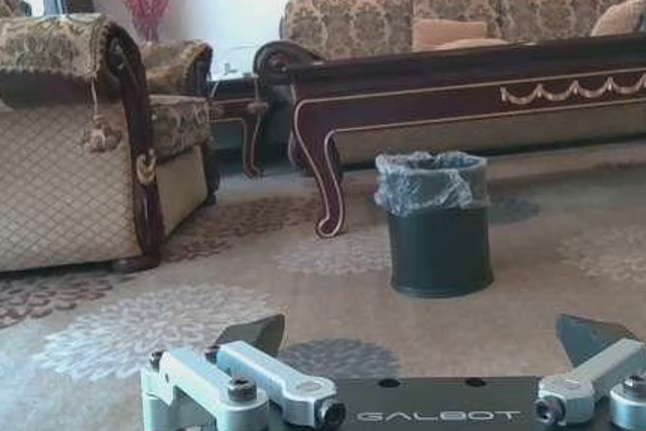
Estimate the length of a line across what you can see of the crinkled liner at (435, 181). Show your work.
True span ≈ 21.2 cm
Opposite edges: (379, 186), (484, 178)
Span in the image = √((484 - 379)² + (186 - 178)²) = 105 px
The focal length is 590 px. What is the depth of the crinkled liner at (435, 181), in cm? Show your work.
Depth = focal length · true span / span in the image = 590 · 21.2 / 105 = 119.1 cm
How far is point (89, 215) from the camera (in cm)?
151.8
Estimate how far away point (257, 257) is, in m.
1.64
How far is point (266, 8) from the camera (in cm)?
367.8
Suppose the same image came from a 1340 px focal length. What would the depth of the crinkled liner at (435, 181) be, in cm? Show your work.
Depth = focal length · true span / span in the image = 1340 · 21.2 / 105 = 270.6 cm
